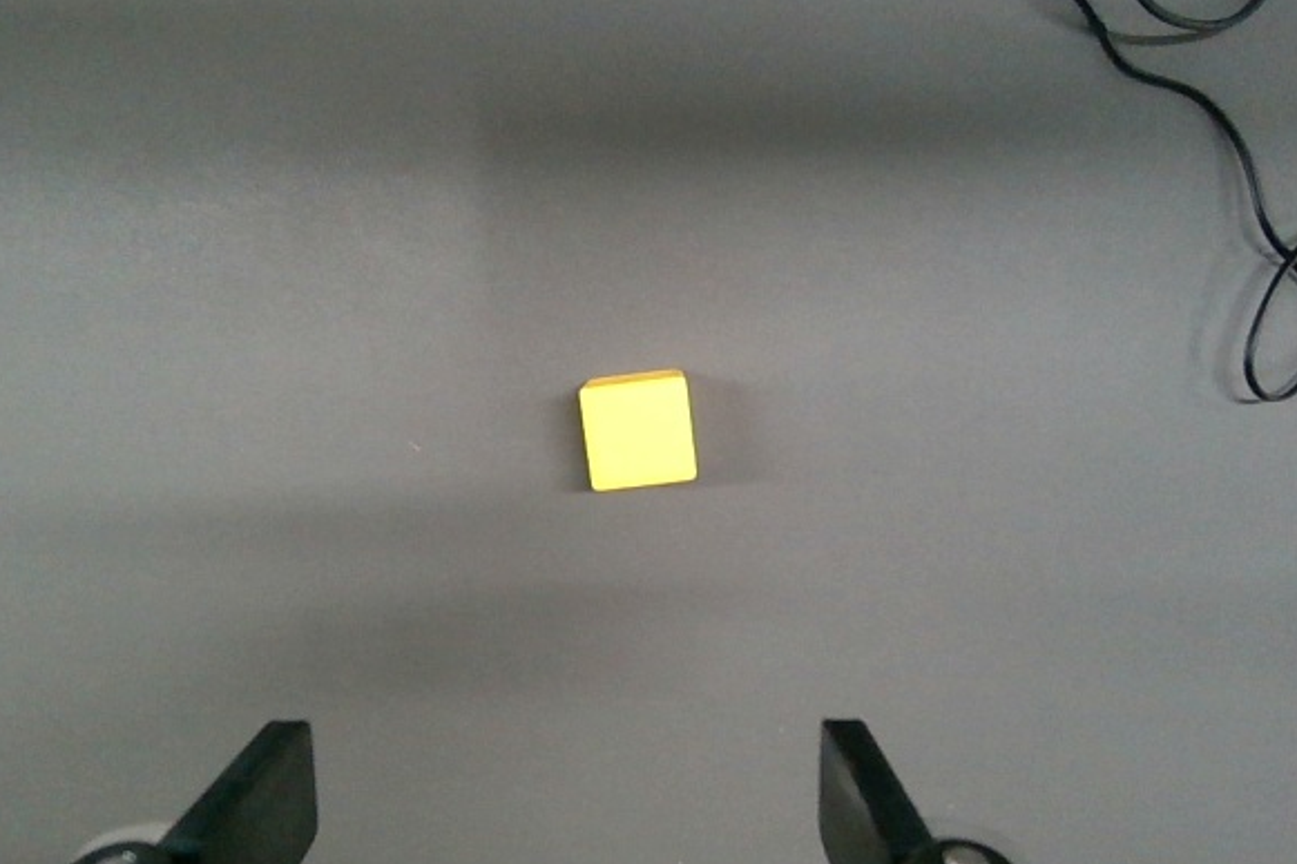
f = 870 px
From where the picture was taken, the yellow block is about 40.2 centimeters away.
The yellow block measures 4.9 centimeters across.
